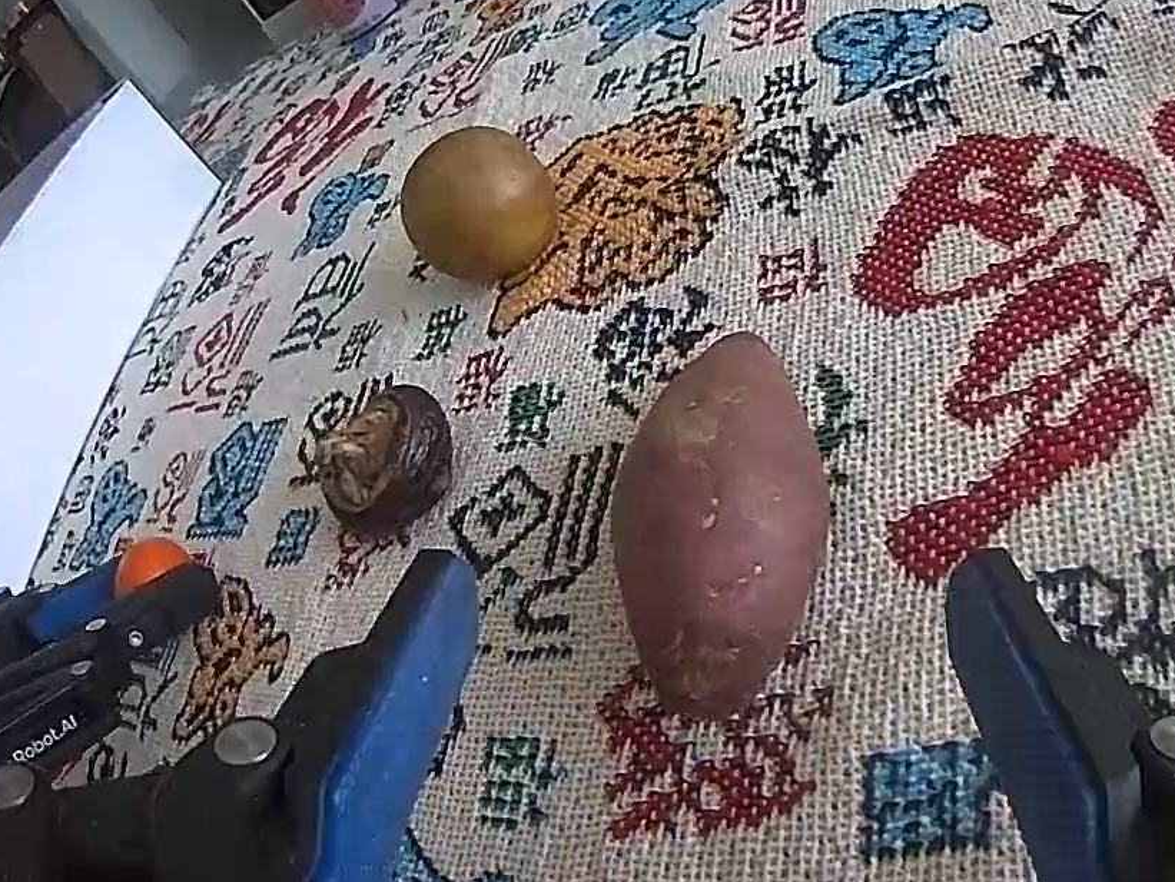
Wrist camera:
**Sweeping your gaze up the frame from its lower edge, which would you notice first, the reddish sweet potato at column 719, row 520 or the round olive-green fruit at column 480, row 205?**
the reddish sweet potato

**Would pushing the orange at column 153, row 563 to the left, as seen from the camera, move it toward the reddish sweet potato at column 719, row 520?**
no

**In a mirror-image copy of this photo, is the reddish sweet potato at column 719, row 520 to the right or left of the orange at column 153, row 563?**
left

